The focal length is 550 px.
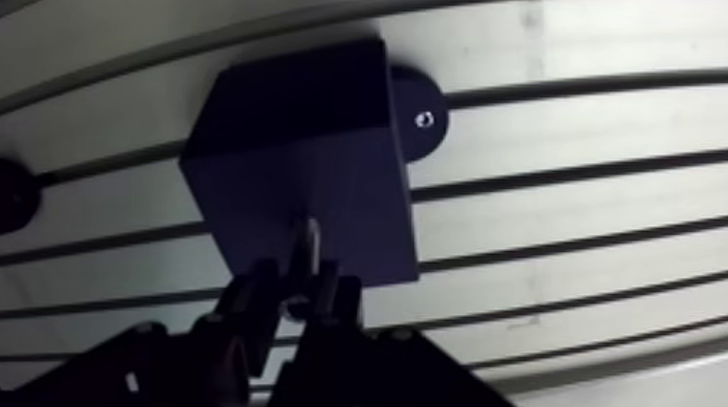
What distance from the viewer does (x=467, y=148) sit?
0.264 metres

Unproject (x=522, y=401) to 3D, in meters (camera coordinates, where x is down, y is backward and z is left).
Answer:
(0.147, -0.377, -0.117)

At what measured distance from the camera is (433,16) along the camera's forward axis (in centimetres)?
22.4

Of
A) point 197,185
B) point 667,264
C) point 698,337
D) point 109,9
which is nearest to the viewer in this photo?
point 197,185

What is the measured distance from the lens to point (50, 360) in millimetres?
379

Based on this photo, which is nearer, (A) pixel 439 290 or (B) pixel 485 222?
(B) pixel 485 222

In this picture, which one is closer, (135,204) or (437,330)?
(135,204)

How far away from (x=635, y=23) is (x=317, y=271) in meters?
0.179

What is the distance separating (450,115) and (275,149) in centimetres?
10.3

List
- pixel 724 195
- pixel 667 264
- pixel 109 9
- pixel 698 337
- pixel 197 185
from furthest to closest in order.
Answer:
pixel 698 337, pixel 667 264, pixel 724 195, pixel 109 9, pixel 197 185

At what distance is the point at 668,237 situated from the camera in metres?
0.295

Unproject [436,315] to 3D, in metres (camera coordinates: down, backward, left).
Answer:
(0.069, -0.332, -0.044)

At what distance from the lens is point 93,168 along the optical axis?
0.917 ft

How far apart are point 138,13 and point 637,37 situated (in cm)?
22.7

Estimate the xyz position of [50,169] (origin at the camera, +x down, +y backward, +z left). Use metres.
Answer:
(-0.021, -0.273, 0.176)

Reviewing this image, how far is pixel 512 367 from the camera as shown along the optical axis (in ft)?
1.204

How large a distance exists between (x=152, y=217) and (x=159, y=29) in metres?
0.110

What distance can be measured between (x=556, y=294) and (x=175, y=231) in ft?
0.760

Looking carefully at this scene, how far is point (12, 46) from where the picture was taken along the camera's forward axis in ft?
0.749

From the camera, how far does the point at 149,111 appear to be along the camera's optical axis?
253mm

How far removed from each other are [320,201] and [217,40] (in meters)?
0.101

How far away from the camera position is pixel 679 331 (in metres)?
0.349

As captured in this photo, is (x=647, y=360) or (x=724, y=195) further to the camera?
(x=647, y=360)
